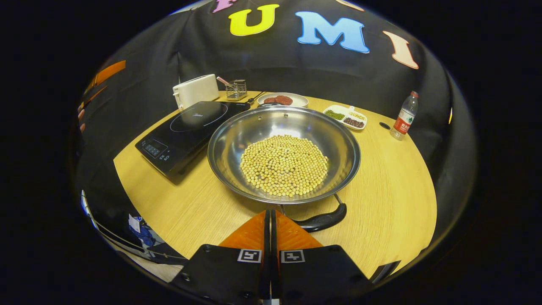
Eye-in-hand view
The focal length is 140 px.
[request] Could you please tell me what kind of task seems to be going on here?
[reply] Preparing or cooking food
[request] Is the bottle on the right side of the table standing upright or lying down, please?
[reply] Standing upright
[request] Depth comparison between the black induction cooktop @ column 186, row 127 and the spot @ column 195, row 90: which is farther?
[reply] the spot @ column 195, row 90
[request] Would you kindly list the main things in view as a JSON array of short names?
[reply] ["metal pan", "small round yellowish pieces", "black cooktop", "white container", "clear glass", "plate with reddish food", "divided dish", "bottle", "wooden table", "black cloth backdrop", "colorful letters", "gripper"]
